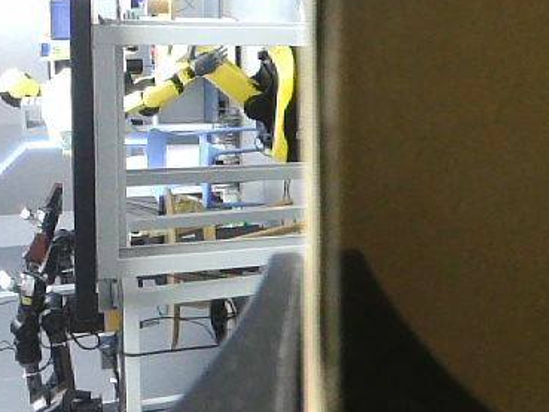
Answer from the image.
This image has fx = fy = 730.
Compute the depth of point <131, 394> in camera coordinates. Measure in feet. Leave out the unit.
7.1
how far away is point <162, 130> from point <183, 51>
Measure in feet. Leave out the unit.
5.6
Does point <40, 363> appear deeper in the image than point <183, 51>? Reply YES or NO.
NO.
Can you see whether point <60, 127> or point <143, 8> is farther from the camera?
point <143, 8>
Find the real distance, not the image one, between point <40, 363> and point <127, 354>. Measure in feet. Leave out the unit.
0.7
